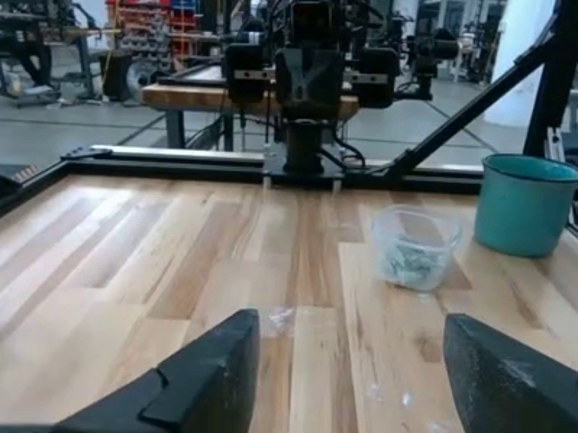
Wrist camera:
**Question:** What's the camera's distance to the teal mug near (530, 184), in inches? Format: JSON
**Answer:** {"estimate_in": 19.9}

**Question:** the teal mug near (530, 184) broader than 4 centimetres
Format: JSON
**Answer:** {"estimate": true}

